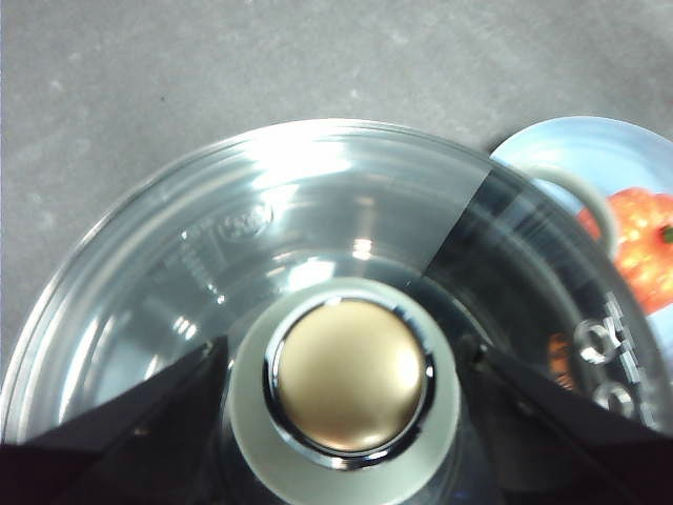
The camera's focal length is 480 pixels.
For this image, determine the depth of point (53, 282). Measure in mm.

191 mm

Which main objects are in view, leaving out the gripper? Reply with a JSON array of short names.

["clear lid with a knob", "light blue plate", "orange pumpkin-like object"]

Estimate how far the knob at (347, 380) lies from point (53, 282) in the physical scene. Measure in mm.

135 mm

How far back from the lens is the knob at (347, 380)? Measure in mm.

126 mm

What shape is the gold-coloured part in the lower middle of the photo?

Round, like a disc

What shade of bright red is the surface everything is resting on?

The surface isn't red; it is grey.

